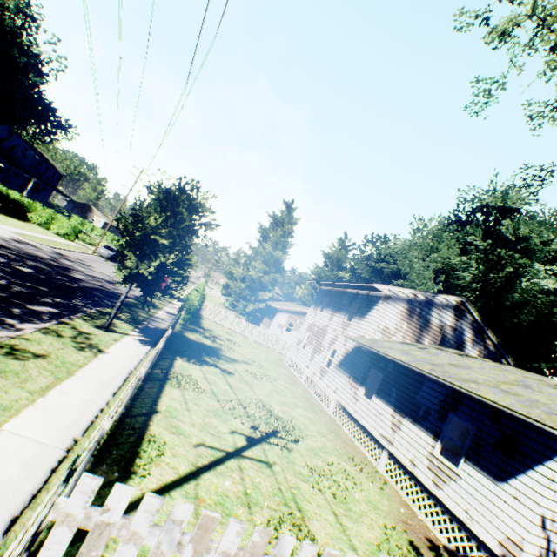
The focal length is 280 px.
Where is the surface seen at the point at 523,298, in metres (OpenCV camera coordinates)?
(22.46, 1.80, 25.53)

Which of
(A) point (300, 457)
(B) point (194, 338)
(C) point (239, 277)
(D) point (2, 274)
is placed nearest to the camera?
(A) point (300, 457)

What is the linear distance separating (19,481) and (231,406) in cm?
711

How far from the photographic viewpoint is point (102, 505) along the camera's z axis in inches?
175

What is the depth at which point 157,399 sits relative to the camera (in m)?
8.45

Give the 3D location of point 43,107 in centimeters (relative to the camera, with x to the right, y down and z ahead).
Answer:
(-5796, -4210, 6856)

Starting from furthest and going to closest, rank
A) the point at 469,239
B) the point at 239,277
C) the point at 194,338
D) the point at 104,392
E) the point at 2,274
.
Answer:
the point at 239,277 > the point at 469,239 > the point at 194,338 > the point at 2,274 > the point at 104,392

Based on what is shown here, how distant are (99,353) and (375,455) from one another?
42.3ft

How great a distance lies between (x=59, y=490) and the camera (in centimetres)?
313

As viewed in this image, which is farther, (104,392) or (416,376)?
(416,376)

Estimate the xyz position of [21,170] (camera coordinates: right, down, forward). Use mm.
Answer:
(-41151, -17338, 44562)

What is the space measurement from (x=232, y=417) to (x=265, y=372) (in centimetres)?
879

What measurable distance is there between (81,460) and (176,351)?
10430 millimetres

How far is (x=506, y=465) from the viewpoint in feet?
26.2

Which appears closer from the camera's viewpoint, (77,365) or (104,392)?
(104,392)

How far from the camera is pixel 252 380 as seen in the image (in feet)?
50.3

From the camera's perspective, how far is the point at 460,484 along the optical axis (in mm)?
8750

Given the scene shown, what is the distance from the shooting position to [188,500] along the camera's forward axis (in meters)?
5.35

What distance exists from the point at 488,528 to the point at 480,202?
132 feet

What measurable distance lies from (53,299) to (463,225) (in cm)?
4717

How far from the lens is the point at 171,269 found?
472 inches

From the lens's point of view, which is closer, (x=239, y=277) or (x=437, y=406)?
(x=437, y=406)

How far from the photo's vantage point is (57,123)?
2680 inches
